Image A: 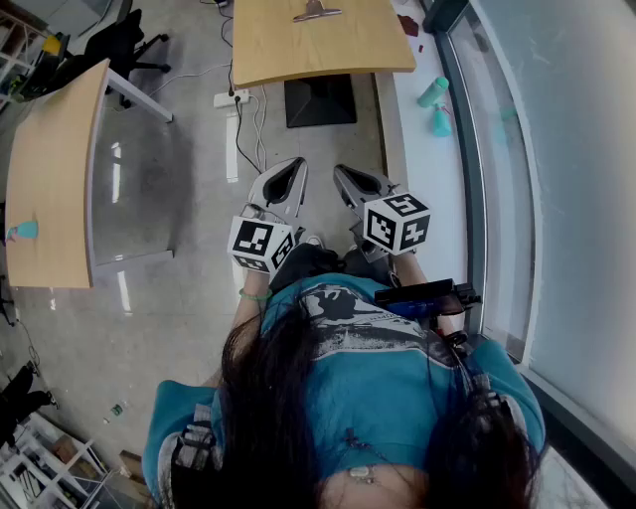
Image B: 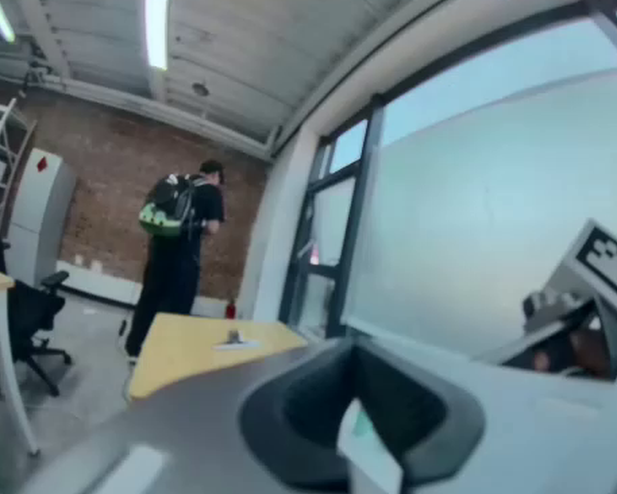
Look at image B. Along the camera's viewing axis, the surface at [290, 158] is 2.20 metres out.
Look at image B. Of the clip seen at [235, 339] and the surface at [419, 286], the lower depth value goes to the clip seen at [235, 339].
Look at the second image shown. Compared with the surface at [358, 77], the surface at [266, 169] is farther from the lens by 1.85 metres.
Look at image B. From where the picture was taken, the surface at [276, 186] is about 2.46 metres away.
